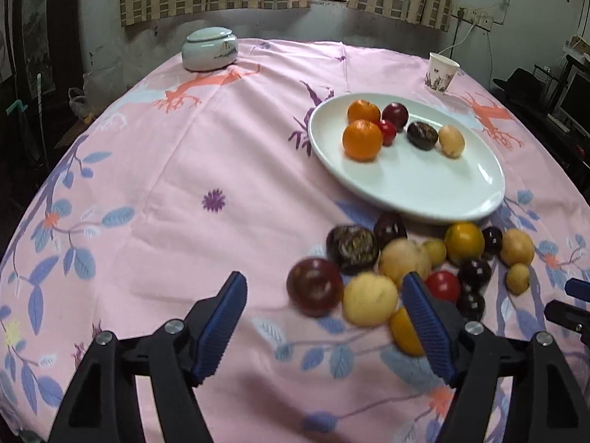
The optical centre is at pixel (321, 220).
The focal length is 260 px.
Q1. Write the position of the paper cup relative to the camera as x, y, z, in inches, using the axes x right, y up, z backward.
A1. (10.0, 11.3, -18.3)

Q2. What would the coordinates of the white jar be in the camera's reference frame (x right, y up, z backward), in inches?
A2. (-9.5, 13.3, -17.9)

